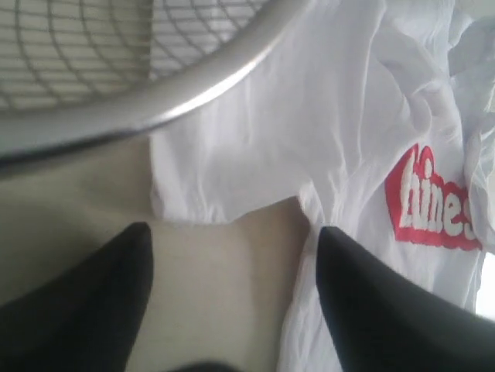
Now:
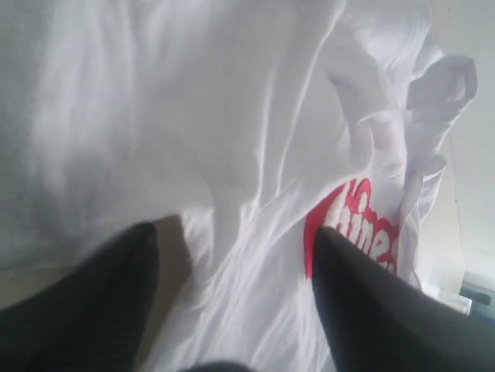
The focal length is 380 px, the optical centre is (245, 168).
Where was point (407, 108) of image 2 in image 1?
[451, 75]
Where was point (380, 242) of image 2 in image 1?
[451, 204]
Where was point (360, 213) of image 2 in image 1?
[427, 178]
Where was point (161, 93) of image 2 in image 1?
[265, 102]
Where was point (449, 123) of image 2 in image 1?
[494, 81]
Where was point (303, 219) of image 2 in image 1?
[382, 185]
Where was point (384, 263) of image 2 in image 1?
[460, 224]
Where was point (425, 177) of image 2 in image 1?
[481, 136]
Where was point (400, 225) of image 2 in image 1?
[467, 187]
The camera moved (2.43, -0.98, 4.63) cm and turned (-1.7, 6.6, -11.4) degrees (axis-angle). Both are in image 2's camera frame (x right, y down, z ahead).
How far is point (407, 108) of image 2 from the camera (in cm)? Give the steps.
Same point in image 1: (451, 75)
Lens distortion: small
Without the rotation = (451, 75) rotated by (1.7, -6.6, 11.4) degrees = (413, 105)
Disparity in x = 413 - 407 = 6 px, too small to triangulate
Estimated depth ~ 35.0 cm
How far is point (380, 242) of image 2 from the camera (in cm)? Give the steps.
Same point in image 1: (451, 204)
Lens distortion: small
Without the rotation = (451, 204) rotated by (1.7, -6.6, 11.4) degrees = (388, 225)
Disparity in y = 225 - 242 = -17 px
Pixels from centre = 225 - 168 = 57 px
Depth = (focal length * move down - pixels from centre * move ahead) / disparity = (380 * (-0.98) - 57 * 4.63) / (-17) = (-372.4 - 263.91) / (-17) = -636.31 / (-17) = 37.4 cm
